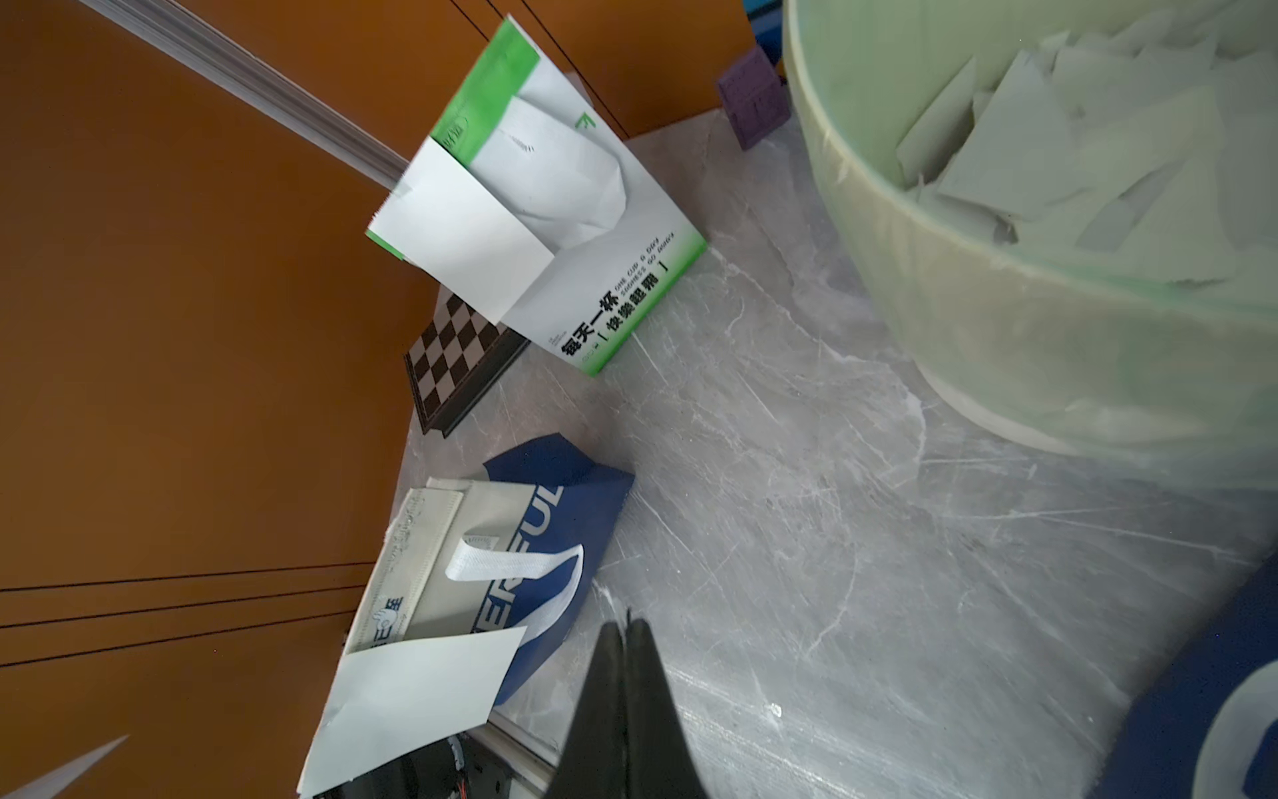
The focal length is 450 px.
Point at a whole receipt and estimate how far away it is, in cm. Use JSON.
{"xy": [460, 231], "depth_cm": 38.4}
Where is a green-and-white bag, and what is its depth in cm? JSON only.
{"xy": [624, 275], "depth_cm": 47.4}
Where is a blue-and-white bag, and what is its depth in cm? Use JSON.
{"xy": [552, 499], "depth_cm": 34.6}
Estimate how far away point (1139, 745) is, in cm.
23.7
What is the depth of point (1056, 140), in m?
0.267
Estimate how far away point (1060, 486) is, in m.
0.307
